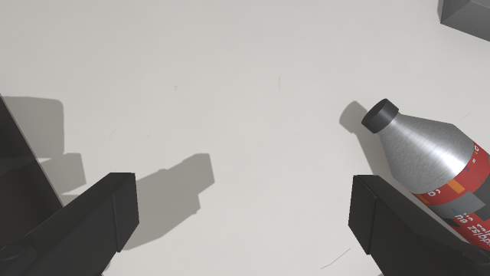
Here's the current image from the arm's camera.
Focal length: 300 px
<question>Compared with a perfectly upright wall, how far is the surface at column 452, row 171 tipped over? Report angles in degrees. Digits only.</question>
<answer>63</answer>
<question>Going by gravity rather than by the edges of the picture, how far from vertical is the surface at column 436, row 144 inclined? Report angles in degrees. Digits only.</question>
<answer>59</answer>
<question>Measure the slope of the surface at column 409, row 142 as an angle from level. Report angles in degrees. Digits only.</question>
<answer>44</answer>
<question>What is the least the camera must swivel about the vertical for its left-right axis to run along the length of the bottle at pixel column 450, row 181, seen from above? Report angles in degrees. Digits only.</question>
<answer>40</answer>
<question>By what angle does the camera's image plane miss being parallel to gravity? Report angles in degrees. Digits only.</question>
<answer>75</answer>
